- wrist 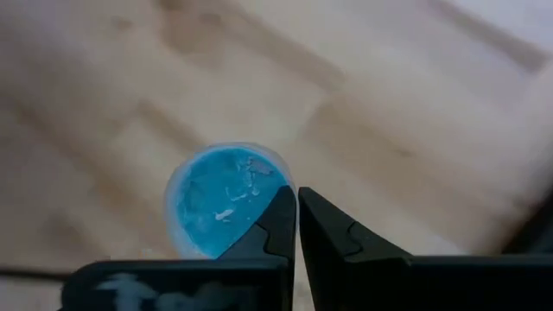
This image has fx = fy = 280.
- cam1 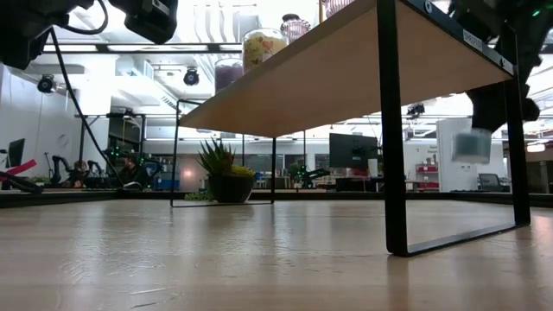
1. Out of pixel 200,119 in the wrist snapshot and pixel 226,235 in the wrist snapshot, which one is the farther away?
Pixel 200,119 in the wrist snapshot.
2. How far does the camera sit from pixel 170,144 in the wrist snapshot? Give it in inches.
9.1 inches.
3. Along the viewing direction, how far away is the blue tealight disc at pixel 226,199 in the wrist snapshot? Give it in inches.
4.3 inches.
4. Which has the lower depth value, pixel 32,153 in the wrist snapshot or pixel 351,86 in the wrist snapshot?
Pixel 351,86 in the wrist snapshot.
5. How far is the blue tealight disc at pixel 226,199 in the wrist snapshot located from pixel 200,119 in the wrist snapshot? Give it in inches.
5.1 inches.
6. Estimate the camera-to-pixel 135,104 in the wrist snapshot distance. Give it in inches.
9.4 inches.
